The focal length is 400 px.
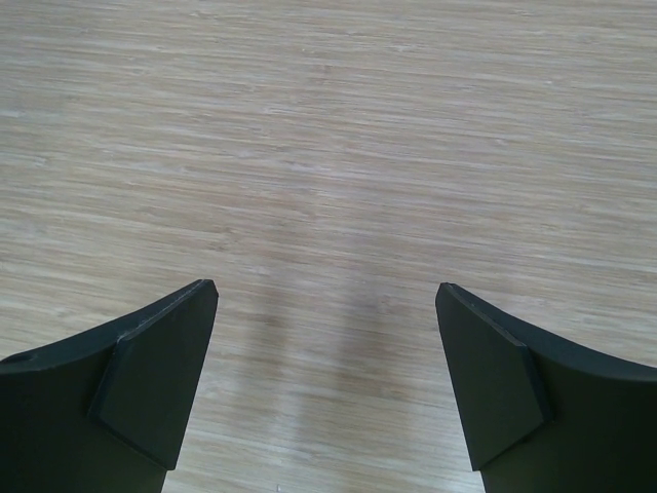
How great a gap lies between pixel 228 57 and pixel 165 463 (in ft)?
0.897

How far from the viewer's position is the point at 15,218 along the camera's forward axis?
27.0cm

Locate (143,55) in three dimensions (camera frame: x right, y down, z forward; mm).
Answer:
(-141, -144, 301)

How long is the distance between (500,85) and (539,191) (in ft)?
0.261

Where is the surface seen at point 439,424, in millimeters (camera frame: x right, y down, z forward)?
(59, 95, 213)

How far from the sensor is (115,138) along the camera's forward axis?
0.282 m

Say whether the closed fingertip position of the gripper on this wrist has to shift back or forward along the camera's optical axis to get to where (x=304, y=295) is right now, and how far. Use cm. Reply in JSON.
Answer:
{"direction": "forward", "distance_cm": 9.0}

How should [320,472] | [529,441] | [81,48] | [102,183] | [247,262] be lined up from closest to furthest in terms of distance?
[529,441], [320,472], [247,262], [102,183], [81,48]

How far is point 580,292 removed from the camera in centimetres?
22.7

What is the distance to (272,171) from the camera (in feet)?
0.867

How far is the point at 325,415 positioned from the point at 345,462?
0.084ft

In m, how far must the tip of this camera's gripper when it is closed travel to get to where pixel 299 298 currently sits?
0.092

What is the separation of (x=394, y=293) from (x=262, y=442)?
0.362ft

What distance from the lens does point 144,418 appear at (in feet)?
0.316

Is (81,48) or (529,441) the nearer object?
(529,441)

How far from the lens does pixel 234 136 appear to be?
275mm

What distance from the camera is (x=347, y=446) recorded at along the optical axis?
0.214m

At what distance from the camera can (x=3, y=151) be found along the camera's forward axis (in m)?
0.287

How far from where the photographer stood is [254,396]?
225mm

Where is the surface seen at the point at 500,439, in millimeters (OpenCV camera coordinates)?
(41, 46, 96)

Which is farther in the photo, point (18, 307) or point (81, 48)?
point (81, 48)

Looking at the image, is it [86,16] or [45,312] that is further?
[86,16]

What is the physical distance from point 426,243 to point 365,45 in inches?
6.04

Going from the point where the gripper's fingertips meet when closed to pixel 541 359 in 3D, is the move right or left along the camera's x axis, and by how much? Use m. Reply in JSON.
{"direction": "right", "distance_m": 0.045}

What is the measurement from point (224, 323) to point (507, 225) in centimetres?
17.9

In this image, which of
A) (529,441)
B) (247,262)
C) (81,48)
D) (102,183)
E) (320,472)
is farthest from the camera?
(81,48)

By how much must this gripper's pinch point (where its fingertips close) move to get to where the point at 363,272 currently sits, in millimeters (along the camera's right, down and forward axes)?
(23, -2, 91)
